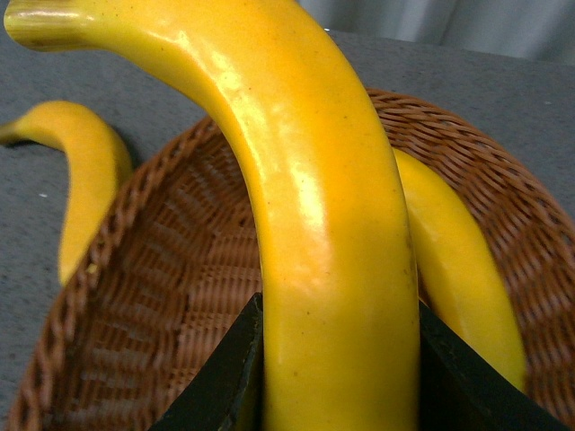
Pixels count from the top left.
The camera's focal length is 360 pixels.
closer to camera: point column 449, row 75 or point column 322, row 244?
point column 322, row 244
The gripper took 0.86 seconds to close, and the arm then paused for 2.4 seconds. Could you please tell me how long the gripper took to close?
The gripper took 0.86 seconds to close.
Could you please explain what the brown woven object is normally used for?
It is normally used for holding or carrying things, such as fruit.
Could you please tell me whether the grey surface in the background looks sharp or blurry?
Slightly blurry
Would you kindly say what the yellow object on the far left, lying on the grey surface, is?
A banana
